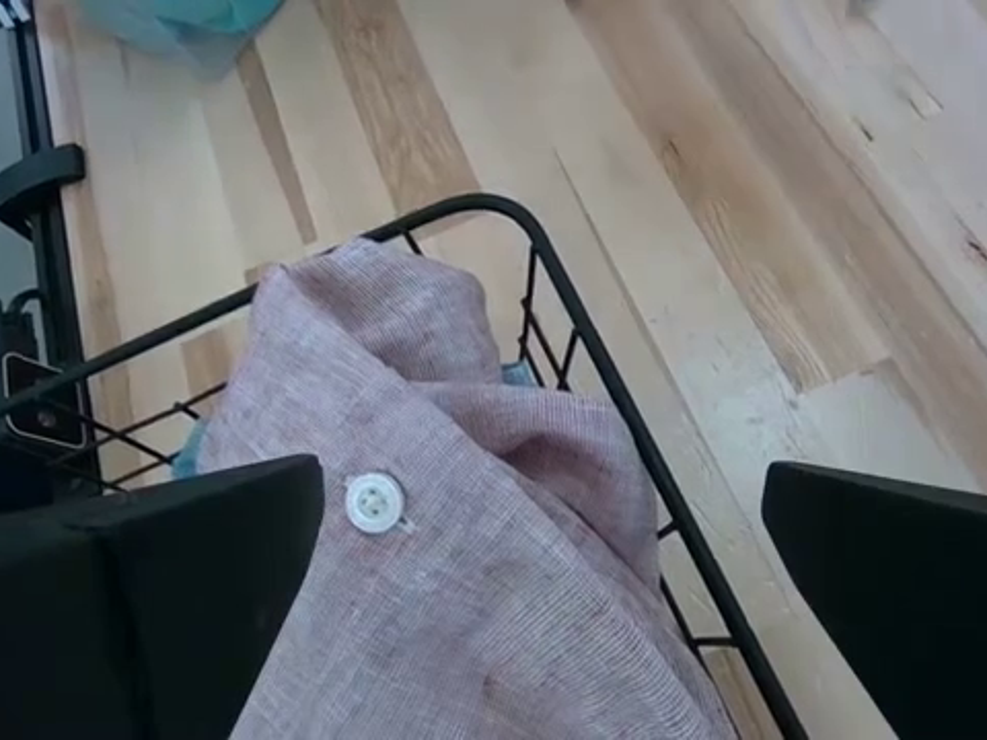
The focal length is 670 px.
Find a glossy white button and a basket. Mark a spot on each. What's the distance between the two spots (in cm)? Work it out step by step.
Glossy white button: pixel (375, 502), depth ~ 14.7 cm
Basket: pixel (68, 461), depth ~ 33.3 cm
Offset in the image plane ~ 18.6 cm
Depth offset = 33.3 - 14.7 = 18.6 cm
Distance = sqrt(offset in the image plane**2 + depth offset**2) = sqrt(18.6**2 + 18.6**2) = 26.3 cm
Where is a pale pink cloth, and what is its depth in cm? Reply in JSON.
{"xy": [480, 627], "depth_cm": 14.8}
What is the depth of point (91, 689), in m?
0.061
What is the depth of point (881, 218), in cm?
31.1
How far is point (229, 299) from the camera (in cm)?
20.9
